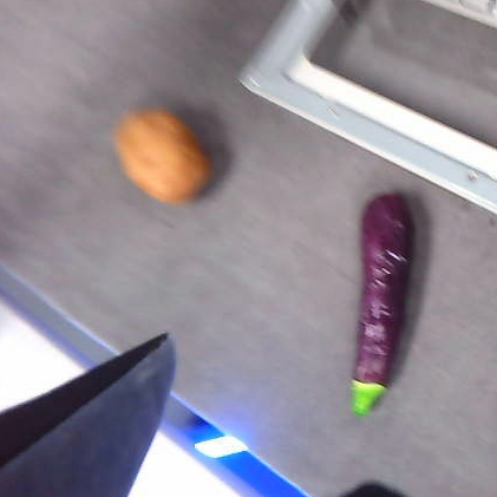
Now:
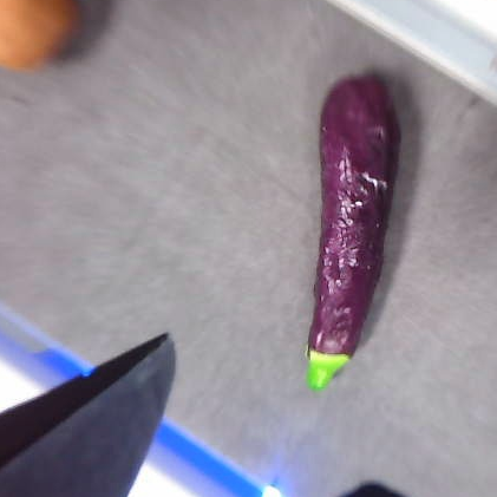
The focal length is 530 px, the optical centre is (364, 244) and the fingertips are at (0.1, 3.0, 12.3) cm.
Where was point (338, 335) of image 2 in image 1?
[373, 367]
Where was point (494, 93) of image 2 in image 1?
[470, 196]
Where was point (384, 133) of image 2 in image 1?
[402, 227]
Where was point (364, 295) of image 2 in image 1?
[392, 339]
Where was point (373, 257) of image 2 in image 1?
[398, 311]
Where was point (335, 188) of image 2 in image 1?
[369, 261]
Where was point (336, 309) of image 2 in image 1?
[372, 346]
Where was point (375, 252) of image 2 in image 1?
[399, 307]
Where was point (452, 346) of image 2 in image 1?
[461, 381]
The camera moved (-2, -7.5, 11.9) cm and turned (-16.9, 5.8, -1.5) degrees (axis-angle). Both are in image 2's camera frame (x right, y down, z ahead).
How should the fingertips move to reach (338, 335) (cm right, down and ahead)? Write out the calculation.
Same point in image 1: (373, 367)
Lens distortion: small
With the camera's turn undone = (373, 367) rotated by (16.9, -5.8, 1.5) degrees = (318, 208)
Parallax in y = 208 - 335 = -127 px
Pixels from centre = 208 - 244 = -36 px
Depth = (focal length * move down - pixels from centre * move ahead) / parallax = (530 * (-7.5) - (-36) * 11.9) / (-127) = (-3975 - (-428.4)) / (-127) = -3546.6 / (-127) = 27.9 cm
Right of the camera = (x - centre x) * depth / focal length = (338 - 364) * 27.9 / 530 = -1.4 cm
Down from the camera = (y - centre y) * depth / focal length = (335 - 244) * 27.9 / 530 = 4.8 cm
Offset = (right, down, depth) - fingertips = (-1.4, 4.8, 27.9) - (0.1, 3.0, 12.3) = (-1.5, 1.8, 15.6) cm
Is that point where the fingertips would close? no
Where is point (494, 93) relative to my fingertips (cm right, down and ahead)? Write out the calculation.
Same point in image 1: (470, 196)
Lens distortion: small
With the camera's turn undone = (470, 196) rotated by (16.9, -5.8, 1.5) degrees = (424, 33)
Parallax in x = 424 - 494 = -70 px
Pixels from centre = 424 - 364 = 60 px
Depth = (focal length * move right - pixels from centre * move ahead) / parallax = (530 * (-2) - 60 * 11.9) / (-70) = (-1060 - 714) / (-70) = -1774 / (-70) = 25.3 cm
Right of the camera = (x - centre x) * depth / focal length = (494 - 364) * 25.3 / 530 = 6.2 cm
Down from the camera = (y - centre y) * depth / focal length = (93 - 244) * 25.3 / 530 = -7.2 cm
Offset = (right, down, depth) - fingertips = (6.2, -7.2, 25.3) - (0.1, 3.0, 12.3) = (6.1, -10.2, 13.0) cm
Is that point where the fingertips would close? no
